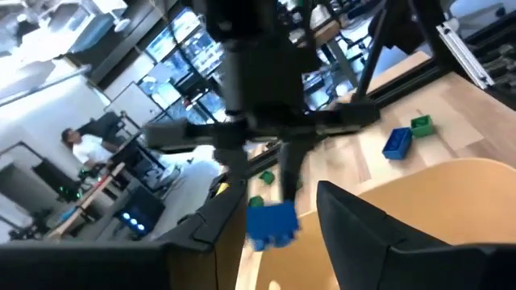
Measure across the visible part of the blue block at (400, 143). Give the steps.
True size ~ 4.0 cm
Endpoints: (389, 138), (408, 148)
Size in the image = sqrt((408 - 389)**2 + (148 - 138)**2) = 21 px
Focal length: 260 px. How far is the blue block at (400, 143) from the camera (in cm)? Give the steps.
Distance from the camera = focal length * true size / size in the image = 260 * 4.0 / 21 = 49.5 cm
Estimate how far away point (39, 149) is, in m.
3.657
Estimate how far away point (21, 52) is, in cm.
345.6
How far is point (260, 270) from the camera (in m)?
0.319
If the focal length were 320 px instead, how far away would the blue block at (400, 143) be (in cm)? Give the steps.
Distance from the camera = focal length * true size / size in the image = 320 * 4.0 / 21 = 61.0 cm
